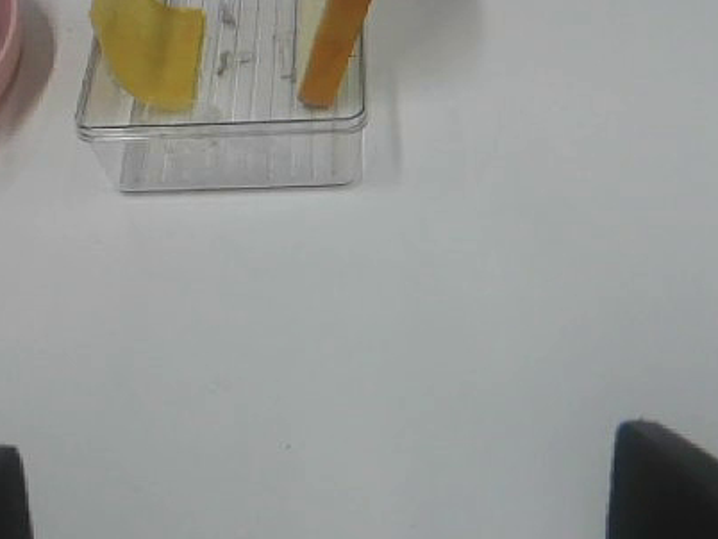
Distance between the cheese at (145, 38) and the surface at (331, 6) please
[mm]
approx. 118 mm

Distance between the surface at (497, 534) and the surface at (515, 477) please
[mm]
approx. 24 mm

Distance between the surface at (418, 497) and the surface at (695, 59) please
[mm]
approx. 284 mm

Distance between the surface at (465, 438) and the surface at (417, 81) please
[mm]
approx. 206 mm

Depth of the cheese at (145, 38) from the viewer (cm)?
approx. 47.5 cm

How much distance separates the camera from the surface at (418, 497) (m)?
approx. 0.348 m

